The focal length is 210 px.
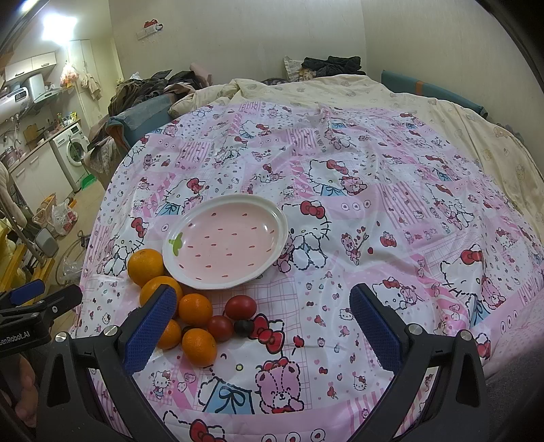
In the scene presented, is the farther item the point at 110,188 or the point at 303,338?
the point at 110,188

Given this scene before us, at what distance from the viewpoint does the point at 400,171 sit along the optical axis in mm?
384

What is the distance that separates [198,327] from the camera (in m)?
0.224

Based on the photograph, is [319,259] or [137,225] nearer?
[319,259]

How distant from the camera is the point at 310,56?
123.3 centimetres

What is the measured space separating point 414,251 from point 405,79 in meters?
1.396

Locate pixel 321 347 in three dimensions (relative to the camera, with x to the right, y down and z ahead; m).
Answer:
(0.058, 0.123, 0.181)

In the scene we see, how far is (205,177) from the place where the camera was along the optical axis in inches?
18.60

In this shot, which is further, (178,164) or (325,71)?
(325,71)

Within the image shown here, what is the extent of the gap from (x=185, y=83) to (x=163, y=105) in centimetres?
33.6

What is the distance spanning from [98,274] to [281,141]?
0.545 meters

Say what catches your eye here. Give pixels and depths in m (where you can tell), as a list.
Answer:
- bedspread (373, 190): 0.344 m
- small dark fruit (243, 326): 0.217 m
- empty pink strawberry-pattern plate (225, 241): 0.339 m
- cream quilt (459, 112)

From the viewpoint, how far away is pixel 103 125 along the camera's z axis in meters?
0.744

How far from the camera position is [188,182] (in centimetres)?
45.2

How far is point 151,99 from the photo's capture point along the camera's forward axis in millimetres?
641

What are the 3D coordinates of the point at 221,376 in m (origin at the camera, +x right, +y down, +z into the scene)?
(-0.044, 0.159, 0.177)

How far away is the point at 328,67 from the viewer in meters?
1.156

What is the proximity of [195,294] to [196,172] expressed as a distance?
1.138 feet
